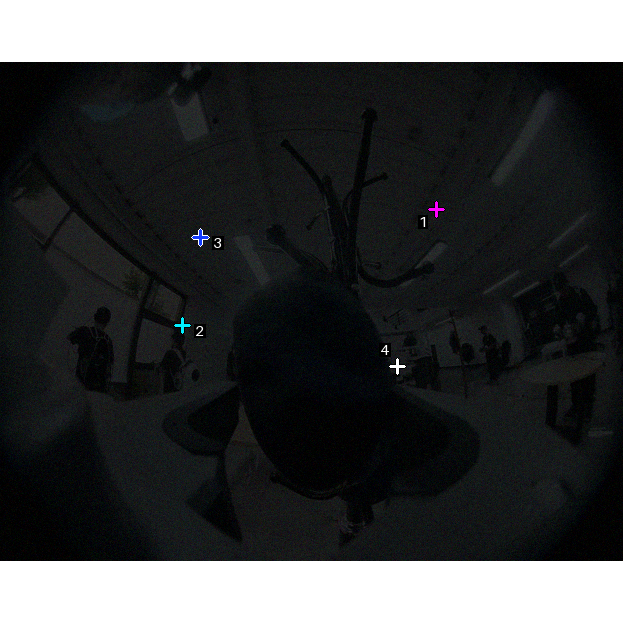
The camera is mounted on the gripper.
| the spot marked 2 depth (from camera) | 229 centimeters |
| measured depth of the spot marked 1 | 115 centimeters |
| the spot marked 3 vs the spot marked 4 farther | The spot marked 4 |
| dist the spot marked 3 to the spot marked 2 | 176 centimeters |
